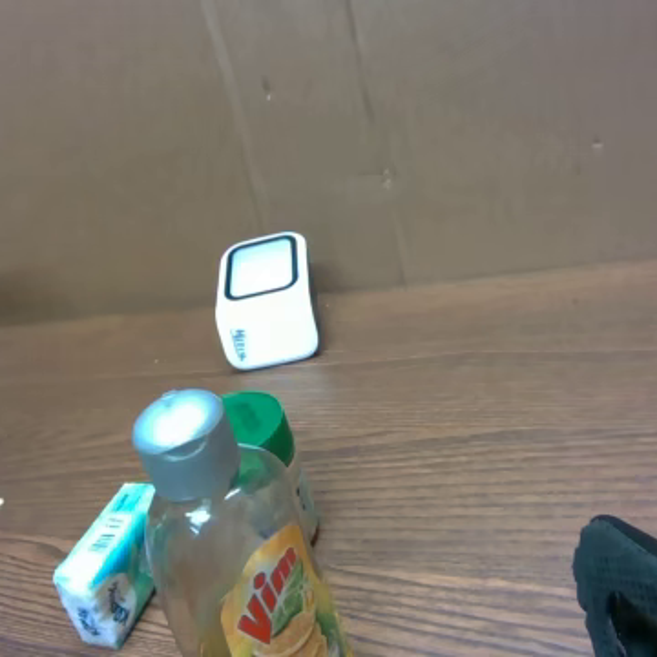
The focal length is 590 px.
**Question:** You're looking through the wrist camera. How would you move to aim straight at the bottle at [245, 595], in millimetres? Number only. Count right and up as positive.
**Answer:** -17, -93

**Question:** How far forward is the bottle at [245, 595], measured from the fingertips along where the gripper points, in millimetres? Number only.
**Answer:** 70

